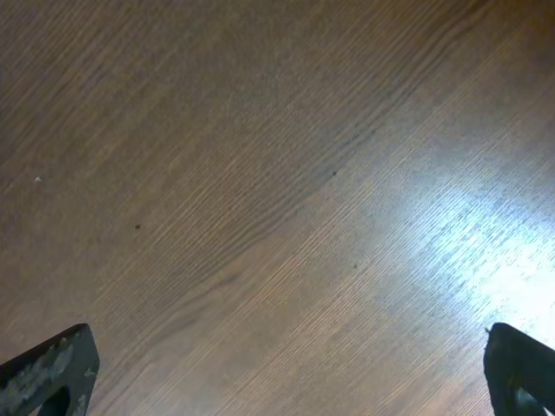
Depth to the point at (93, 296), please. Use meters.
It's roughly 0.299 meters from the lens.
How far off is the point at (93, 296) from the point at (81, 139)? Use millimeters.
Best guess: 121 millimeters.
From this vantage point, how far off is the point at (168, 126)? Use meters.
The point at (168, 126) sits about 0.278 meters away.
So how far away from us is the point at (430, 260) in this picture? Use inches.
Roughly 12.3 inches.
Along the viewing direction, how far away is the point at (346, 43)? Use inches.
Around 10.8 inches.
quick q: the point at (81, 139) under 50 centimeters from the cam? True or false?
True
